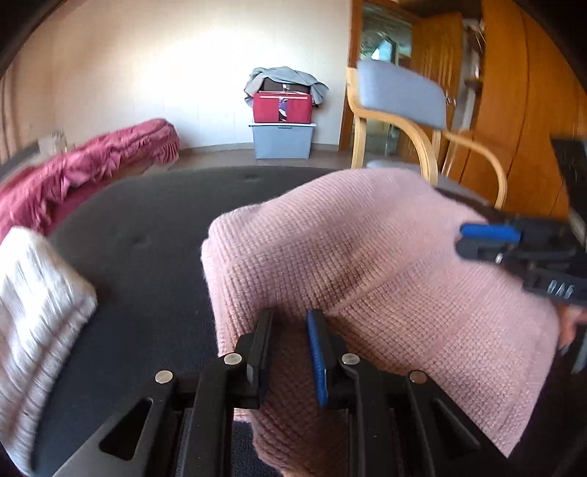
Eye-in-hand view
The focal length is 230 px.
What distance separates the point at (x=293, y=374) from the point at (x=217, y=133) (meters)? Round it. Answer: 2.57 m
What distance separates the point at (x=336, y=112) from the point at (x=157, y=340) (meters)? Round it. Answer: 2.54 m
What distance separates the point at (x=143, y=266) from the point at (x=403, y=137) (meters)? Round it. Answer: 3.01 m
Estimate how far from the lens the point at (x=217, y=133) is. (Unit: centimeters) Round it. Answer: 211 cm
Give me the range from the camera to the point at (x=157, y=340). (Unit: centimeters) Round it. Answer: 13 cm
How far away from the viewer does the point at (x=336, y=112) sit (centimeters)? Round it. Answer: 203 cm
